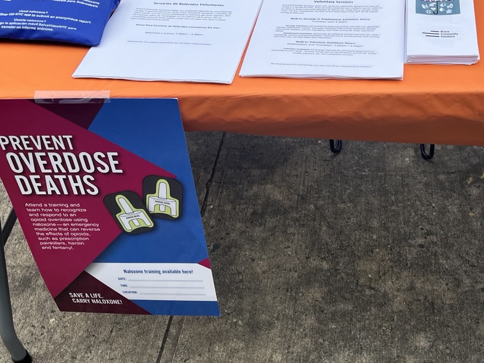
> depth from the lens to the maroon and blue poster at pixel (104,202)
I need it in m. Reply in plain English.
1.22 m from the camera.
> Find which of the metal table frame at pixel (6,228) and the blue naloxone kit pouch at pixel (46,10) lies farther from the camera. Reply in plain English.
I think the metal table frame.
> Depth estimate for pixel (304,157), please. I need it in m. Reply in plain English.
Approximately 1.92 m.
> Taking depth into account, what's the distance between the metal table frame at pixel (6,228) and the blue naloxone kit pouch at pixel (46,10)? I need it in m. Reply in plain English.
I get 0.45 m.
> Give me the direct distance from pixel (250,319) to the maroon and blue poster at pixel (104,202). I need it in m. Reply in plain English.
Looks like 0.44 m.
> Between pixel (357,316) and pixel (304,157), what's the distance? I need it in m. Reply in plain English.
That's roughly 0.49 m.
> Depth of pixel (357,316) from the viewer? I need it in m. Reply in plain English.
About 1.57 m.
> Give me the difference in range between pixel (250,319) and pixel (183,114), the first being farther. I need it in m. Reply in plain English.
0.47 m behind.
